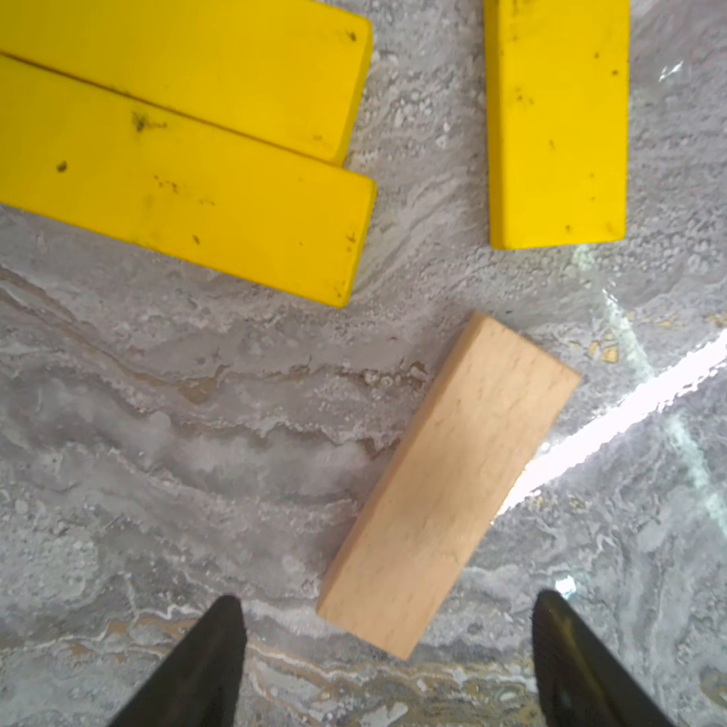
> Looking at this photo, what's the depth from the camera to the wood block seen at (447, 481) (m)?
0.122 m
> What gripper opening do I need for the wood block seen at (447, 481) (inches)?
1.2 in
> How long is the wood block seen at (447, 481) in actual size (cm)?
9.0 cm
